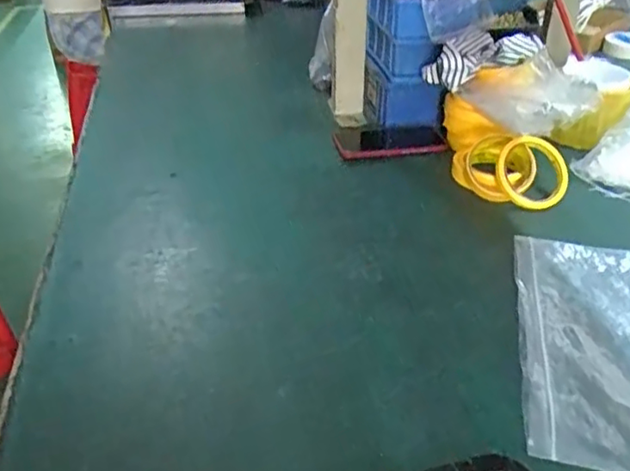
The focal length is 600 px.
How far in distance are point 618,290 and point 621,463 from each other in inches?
8.88

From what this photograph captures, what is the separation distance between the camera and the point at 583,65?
968 millimetres

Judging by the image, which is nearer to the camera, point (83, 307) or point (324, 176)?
point (83, 307)

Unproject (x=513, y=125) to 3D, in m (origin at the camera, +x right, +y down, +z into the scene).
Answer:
(0.273, -0.151, 0.823)

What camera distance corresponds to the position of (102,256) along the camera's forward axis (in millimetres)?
696

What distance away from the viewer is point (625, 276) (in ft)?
2.097

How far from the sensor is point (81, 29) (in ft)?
6.510

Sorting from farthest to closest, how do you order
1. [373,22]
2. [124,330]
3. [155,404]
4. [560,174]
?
[373,22], [560,174], [124,330], [155,404]

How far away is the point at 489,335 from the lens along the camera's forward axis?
0.564m

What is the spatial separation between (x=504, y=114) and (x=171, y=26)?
3.628 ft

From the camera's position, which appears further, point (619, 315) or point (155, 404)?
point (619, 315)

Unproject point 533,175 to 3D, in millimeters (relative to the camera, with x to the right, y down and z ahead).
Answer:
(282, -77, 772)

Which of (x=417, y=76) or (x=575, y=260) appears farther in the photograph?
(x=417, y=76)

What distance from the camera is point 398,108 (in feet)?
3.185

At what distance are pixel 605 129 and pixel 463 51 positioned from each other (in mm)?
239

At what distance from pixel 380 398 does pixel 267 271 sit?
19.0 centimetres

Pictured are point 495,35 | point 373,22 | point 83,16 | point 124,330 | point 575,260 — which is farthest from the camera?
point 83,16

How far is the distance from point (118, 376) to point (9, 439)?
95 millimetres

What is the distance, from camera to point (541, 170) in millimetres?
777

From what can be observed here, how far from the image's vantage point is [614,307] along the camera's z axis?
601mm

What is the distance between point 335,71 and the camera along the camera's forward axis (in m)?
1.041

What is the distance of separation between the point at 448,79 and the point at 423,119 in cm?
12.9

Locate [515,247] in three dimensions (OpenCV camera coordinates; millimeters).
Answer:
(227, 14, 676)
